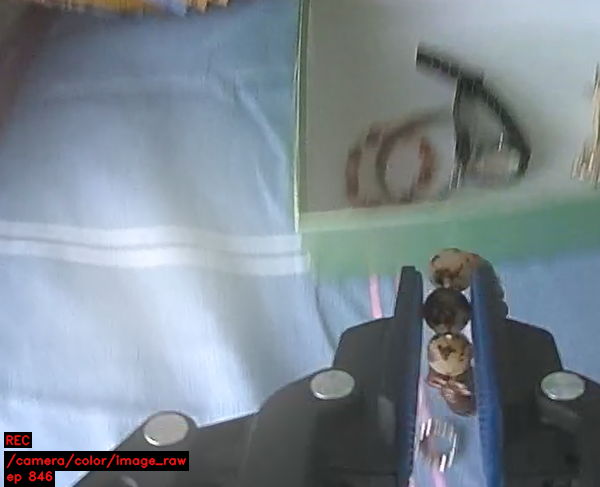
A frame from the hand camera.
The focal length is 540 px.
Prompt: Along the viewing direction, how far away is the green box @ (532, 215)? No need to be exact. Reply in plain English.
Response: From the viewpoint of this photo, the green box @ (532, 215) is 23 cm away.

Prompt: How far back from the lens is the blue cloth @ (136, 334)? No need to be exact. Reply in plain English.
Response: The camera sees the blue cloth @ (136, 334) at a depth of 30 cm.

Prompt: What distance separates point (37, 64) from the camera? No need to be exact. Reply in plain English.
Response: The z-distance from the camera to point (37, 64) is 41 cm.

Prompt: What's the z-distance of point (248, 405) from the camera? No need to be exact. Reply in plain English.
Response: The estimated depth of point (248, 405) from the camera is 27 cm.

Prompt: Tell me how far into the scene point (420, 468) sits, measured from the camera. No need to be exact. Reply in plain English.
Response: Point (420, 468) is at a depth of 25 cm.

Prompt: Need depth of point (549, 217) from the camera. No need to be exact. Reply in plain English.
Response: Point (549, 217) has a depth from the camera of 24 cm.

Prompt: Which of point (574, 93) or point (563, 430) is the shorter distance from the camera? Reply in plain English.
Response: Of point (574, 93) and point (563, 430), the one in front from the camera's view is point (563, 430).

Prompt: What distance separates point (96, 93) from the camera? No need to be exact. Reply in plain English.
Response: From the lens, point (96, 93) is about 38 cm away.

